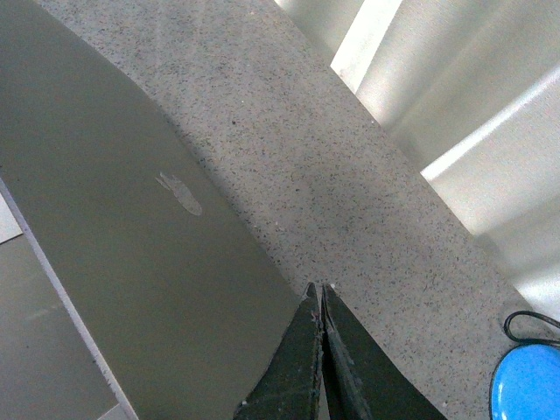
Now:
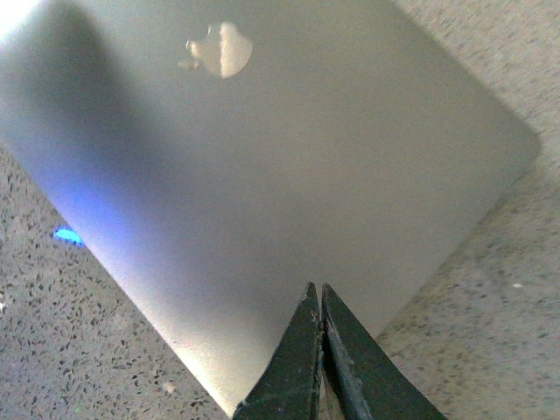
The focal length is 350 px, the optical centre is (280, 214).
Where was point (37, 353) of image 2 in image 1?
out of view
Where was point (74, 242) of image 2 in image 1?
out of view
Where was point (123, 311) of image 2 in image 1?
out of view
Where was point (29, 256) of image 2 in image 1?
out of view
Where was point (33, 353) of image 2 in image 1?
out of view
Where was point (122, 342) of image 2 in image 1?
out of view
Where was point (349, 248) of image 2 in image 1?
out of view
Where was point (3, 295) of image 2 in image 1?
out of view
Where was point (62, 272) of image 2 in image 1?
out of view
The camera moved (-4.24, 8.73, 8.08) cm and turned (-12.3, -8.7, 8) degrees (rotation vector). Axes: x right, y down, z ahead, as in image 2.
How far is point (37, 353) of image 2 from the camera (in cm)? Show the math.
Match in image 1: out of view, so can't triangulate
Depth by eye ≈ 15.2 cm
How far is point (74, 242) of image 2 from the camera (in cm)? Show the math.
Match in image 1: out of view, so can't triangulate
Depth by eye ≈ 16.3 cm
